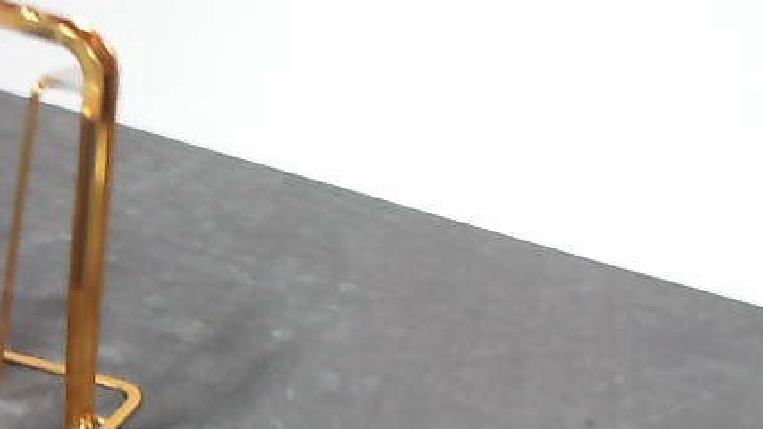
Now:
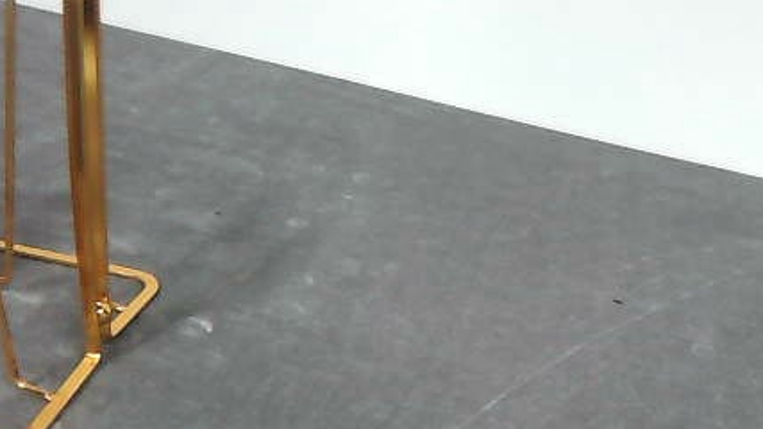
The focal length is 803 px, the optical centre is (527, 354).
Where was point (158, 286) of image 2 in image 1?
[140, 398]
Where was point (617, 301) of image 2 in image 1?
[588, 422]
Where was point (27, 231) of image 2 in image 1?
[17, 336]
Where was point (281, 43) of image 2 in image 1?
[279, 151]
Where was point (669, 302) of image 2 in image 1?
[638, 425]
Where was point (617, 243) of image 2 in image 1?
[591, 362]
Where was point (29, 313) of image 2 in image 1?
[12, 424]
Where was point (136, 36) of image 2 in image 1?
[138, 135]
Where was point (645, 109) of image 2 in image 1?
[624, 230]
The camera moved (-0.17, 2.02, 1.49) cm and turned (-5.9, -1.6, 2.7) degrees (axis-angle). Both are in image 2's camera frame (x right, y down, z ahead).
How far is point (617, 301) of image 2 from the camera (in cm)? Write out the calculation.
Same point in image 1: (588, 422)
Lens distortion: small
Without the rotation = (588, 422) rotated by (5.9, 1.6, -2.7) degrees = (612, 336)
Disparity in y = 336 - 301 = 35 px
Pixels from centre = 336 - 354 = -18 px
Depth = (focal length * move down - pixels from centre * move ahead) / disparity = (803 * 2.02 - (-18) * 1.49) / 35 = (1622.06 - (-26.82)) / 35 = 1648.88 / 35 = 47.1 cm
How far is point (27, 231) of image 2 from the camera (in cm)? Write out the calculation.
Same point in image 1: (17, 336)
Lens distortion: small
Without the rotation = (17, 336) rotated by (5.9, 1.6, -2.7) degrees = (43, 277)
Disparity in y = 277 - 231 = 46 px
Pixels from centre = 277 - 354 = -77 px
Depth = (focal length * move down - pixels from centre * move ahead) / disparity = (803 * 2.02 - (-77) * 1.49) / 46 = (1622.06 - (-114.73)) / 46 = 1736.79 / 46 = 37.8 cm
